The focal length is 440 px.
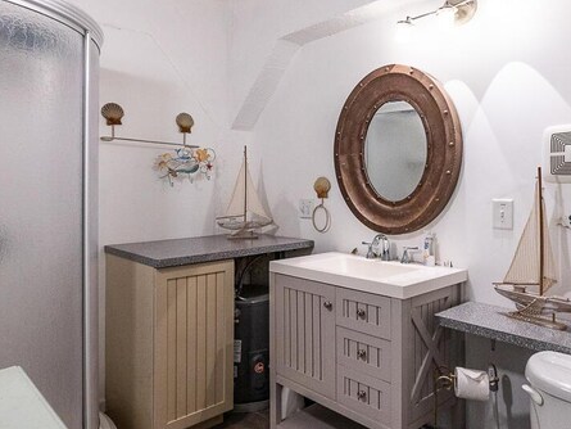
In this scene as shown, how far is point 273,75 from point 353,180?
904mm

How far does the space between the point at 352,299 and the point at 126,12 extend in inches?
78.1

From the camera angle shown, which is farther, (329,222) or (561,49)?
(329,222)

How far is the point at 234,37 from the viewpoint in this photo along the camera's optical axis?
296cm

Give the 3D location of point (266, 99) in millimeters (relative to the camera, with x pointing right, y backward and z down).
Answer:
(-135, -2928, -753)

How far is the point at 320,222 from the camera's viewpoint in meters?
2.63

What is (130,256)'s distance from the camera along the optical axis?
209 centimetres

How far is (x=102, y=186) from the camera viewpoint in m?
2.33

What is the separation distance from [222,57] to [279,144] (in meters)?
0.72

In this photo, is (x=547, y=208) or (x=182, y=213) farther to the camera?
(x=182, y=213)

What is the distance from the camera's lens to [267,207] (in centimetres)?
295

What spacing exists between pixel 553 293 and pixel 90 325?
181 centimetres

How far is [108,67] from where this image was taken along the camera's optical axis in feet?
7.72

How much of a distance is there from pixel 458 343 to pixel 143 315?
1.43 m

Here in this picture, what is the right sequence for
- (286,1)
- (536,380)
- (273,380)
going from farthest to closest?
(286,1) > (273,380) > (536,380)

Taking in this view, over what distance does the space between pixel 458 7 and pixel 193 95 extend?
1.55 meters

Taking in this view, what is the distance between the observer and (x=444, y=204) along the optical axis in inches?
82.6

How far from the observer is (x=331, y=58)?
101 inches

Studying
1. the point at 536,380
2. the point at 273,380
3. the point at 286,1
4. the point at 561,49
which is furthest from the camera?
the point at 286,1

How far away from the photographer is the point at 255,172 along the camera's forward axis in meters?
3.02

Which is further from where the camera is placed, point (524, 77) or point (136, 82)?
point (136, 82)

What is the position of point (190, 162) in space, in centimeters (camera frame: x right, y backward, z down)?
(-59, -266, -32)

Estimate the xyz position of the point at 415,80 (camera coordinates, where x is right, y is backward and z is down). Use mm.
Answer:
(600, -2161, -627)
